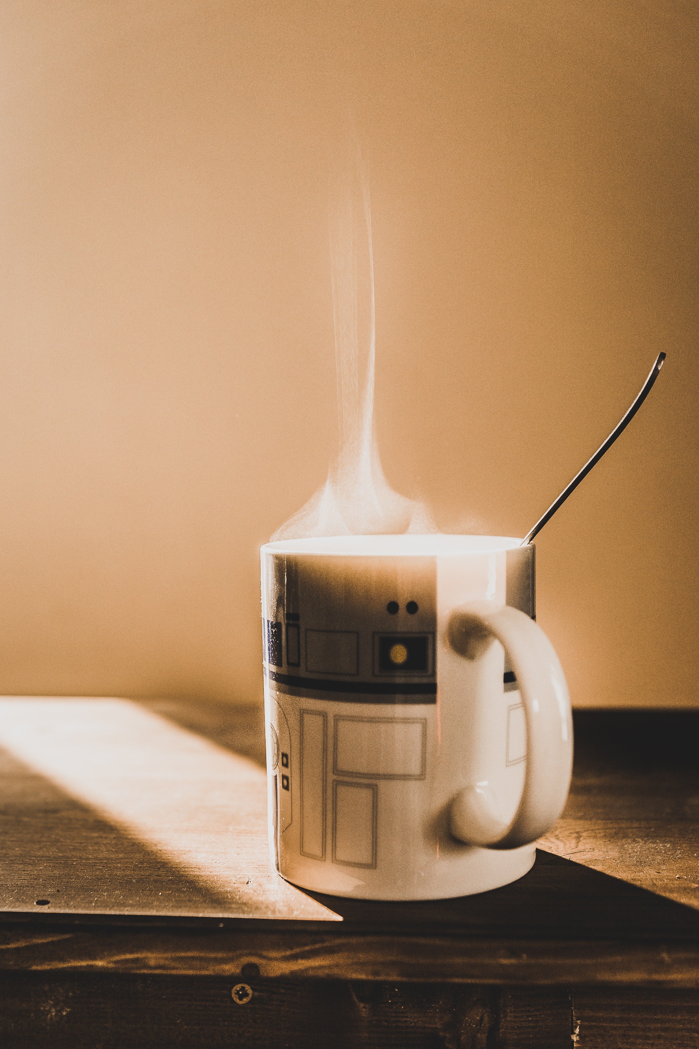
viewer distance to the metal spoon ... 33.8 cm.
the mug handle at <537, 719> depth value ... 29.5 cm.
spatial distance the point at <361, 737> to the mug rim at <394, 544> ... 10.1 cm.
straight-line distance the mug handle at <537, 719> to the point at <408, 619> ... 4.7 cm.
